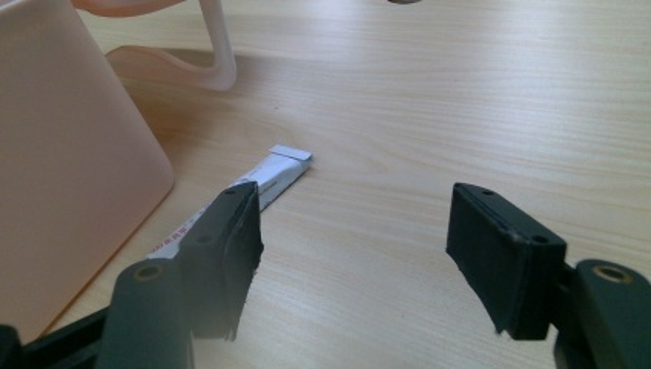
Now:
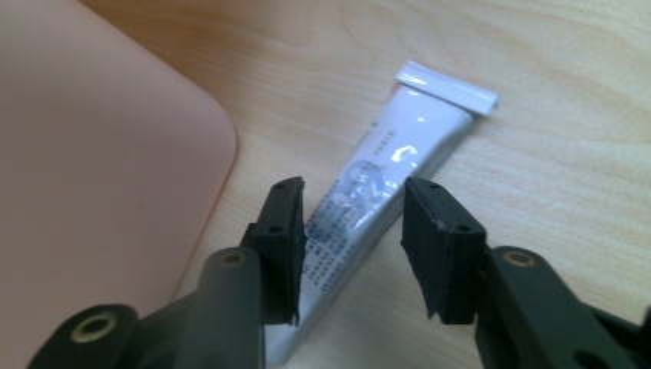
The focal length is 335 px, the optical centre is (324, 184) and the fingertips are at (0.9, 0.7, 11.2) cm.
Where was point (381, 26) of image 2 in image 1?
[265, 134]
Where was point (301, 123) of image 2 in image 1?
[214, 174]
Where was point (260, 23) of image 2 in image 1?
[202, 133]
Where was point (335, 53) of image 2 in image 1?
[239, 144]
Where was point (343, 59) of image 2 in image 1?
[242, 146]
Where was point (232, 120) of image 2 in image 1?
[174, 170]
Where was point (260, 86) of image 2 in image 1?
[194, 159]
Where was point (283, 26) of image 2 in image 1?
[214, 134]
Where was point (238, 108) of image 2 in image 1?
[179, 169]
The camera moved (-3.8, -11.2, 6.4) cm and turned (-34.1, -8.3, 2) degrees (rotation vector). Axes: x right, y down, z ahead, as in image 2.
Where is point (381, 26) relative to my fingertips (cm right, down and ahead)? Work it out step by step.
Match in image 1: (265, 134)
Lens distortion: small
With the camera's turn undone = (265, 134) rotated by (34.1, 8.3, -2) degrees = (298, -118)
Shift in y = -118 - 26 = -144 px
Pixels from centre = -118 - 184 = -302 px
Depth = (focal length · move down - pixels from centre · move ahead) / shift = (335 · (-11.2) - (-302) · 6.4) / (-144) = (-3752 - (-1932.8)) / (-144) = -1819.2 / (-144) = 12.6 cm
Right of the camera = (x - centre x) · depth / focal length = (381 - 324) · 12.6 / 335 = 2.1 cm
Down from the camera = (y - centre y) · depth / focal length = (26 - 184) · 12.6 / 335 = -5.9 cm
Offset = (right, down, depth) - fingertips = (2.1, -5.9, 12.6) - (0.9, 0.7, 11.2) = (1.2, -6.6, 1.4) cm
Between the fingers? no
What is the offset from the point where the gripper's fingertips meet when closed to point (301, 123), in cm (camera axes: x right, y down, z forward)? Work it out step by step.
Match in image 1: (214, 174)
Lens distortion: small
With the camera's turn undone = (214, 174) rotated by (34.1, 8.3, -2) degrees = (245, -48)
Shift in y = -48 - 123 = -171 px
Pixels from centre = -48 - 184 = -232 px
Depth = (focal length · move down - pixels from centre · move ahead) / shift = (335 · (-11.2) - (-232) · 6.4) / (-171) = (-3752 - (-1484.8)) / (-171) = -2267.2 / (-171) = 13.3 cm
Right of the camera = (x - centre x) · depth / focal length = (301 - 324) · 13.3 / 335 = -0.9 cm
Down from the camera = (y - centre y) · depth / focal length = (123 - 184) · 13.3 / 335 = -2.4 cm
Offset = (right, down, depth) - fingertips = (-0.9, -2.4, 13.3) - (0.9, 0.7, 11.2) = (-1.8, -3.1, 2.1) cm
Between the fingers? no
